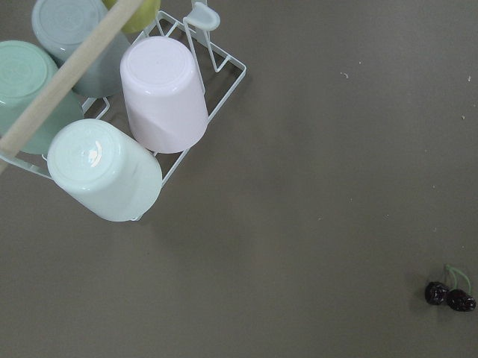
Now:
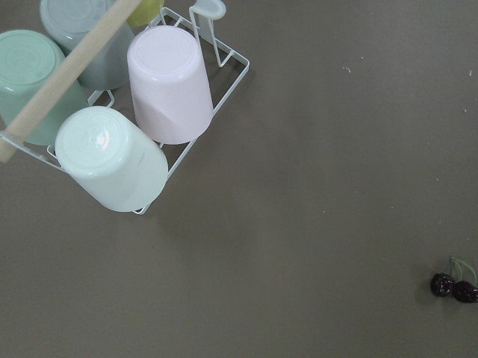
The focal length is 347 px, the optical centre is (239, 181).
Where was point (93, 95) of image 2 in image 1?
[87, 102]
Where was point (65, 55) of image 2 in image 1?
[58, 66]
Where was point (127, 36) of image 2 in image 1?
[121, 46]
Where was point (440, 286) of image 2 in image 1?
[434, 294]
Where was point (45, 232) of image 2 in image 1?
[41, 238]
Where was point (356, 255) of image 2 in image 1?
[351, 262]
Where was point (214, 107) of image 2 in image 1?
[209, 114]
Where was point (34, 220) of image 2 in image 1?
[30, 226]
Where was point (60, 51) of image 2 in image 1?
[52, 62]
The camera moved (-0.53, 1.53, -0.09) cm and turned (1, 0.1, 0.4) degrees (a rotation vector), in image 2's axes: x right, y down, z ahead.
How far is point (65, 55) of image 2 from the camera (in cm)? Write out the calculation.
Same point in image 1: (58, 66)
Lens distortion: small
Without the rotation = (58, 66) rotated by (-1, -0.1, -0.4) degrees = (57, 74)
Disparity in y = 74 - 55 = 19 px
Pixels from centre = 74 - 181 = -107 px
Depth = (focal length · move down - pixels from centre · move ahead) / disparity = (347 · 1.53 - (-107) · (-0.09)) / 19 = (530.91 - 9.63) / 19 = 521.28 / 19 = 27.4 cm
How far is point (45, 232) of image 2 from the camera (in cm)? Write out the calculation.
Same point in image 1: (41, 238)
Lens distortion: small
Without the rotation = (41, 238) rotated by (-1, -0.1, -0.4) degrees = (40, 246)
Disparity in y = 246 - 232 = 14 px
Pixels from centre = 246 - 181 = 65 px
Depth = (focal length · move down - pixels from centre · move ahead) / disparity = (347 · 1.53 - 65 · (-0.09)) / 14 = (530.91 - (-5.85)) / 14 = 536.76 / 14 = 38.3 cm
